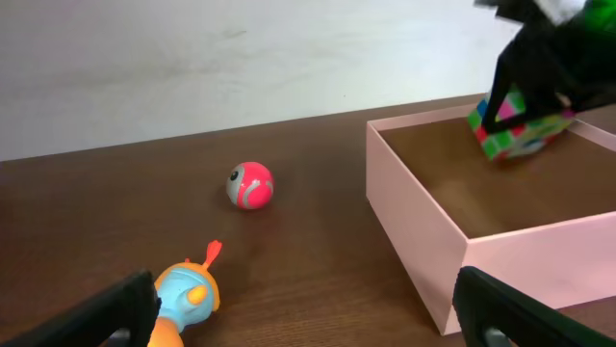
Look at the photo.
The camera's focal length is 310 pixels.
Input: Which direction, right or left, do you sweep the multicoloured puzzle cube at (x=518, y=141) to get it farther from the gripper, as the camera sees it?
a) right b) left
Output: a
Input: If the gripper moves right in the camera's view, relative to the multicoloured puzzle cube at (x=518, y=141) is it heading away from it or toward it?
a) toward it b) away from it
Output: a
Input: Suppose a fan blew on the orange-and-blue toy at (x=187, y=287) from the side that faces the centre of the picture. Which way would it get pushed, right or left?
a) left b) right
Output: a
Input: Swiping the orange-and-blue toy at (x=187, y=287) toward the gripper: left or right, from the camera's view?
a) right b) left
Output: a
